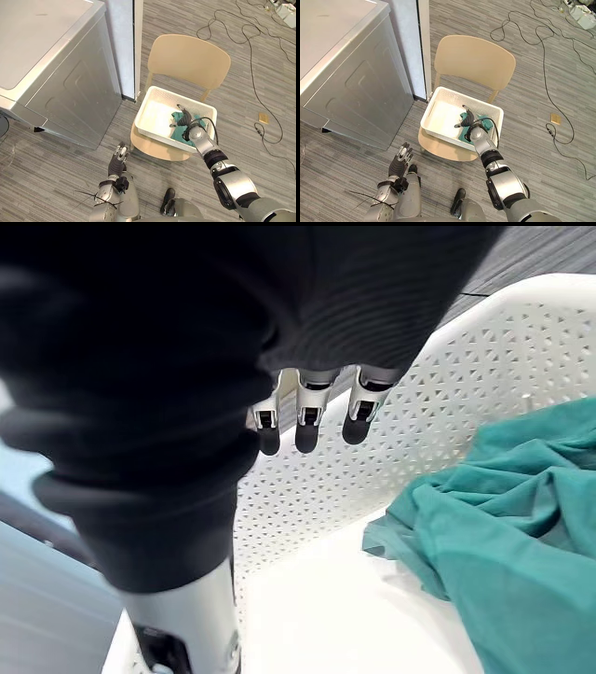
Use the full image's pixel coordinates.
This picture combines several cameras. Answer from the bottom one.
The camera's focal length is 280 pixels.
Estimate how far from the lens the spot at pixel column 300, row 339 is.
64 mm.
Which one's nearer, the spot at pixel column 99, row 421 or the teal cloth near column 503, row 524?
The spot at pixel column 99, row 421.
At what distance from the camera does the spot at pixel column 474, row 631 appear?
150 mm.
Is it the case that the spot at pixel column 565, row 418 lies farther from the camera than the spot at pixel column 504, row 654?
Yes.
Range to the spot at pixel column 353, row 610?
226 mm.
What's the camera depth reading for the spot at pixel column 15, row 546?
392 mm.
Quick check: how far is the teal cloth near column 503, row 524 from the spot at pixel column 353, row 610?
129 mm.
